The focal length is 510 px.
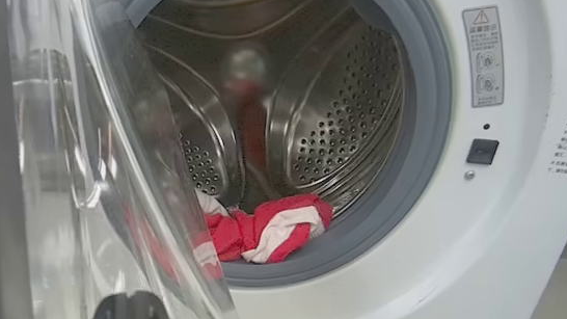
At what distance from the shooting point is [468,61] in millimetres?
468

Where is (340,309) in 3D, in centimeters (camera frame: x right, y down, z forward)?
(5.9, 15.3, 53.3)

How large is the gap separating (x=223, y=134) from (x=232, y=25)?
0.160m

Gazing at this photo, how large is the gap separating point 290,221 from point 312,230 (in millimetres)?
24

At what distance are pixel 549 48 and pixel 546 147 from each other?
78 mm

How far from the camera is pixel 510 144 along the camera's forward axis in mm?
492

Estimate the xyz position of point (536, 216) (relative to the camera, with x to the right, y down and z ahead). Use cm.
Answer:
(21.3, 5.3, 49.9)

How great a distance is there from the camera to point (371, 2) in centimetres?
45.6

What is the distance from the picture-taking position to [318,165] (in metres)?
0.847

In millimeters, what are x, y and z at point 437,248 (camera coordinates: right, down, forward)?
(142, 86, 520)

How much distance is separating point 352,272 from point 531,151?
178 millimetres

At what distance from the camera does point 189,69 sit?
2.593 feet

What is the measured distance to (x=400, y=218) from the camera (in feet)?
1.656

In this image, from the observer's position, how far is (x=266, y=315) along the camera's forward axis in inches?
20.86

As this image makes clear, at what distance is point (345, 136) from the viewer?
2.743 ft

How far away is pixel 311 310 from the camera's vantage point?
53.1 cm
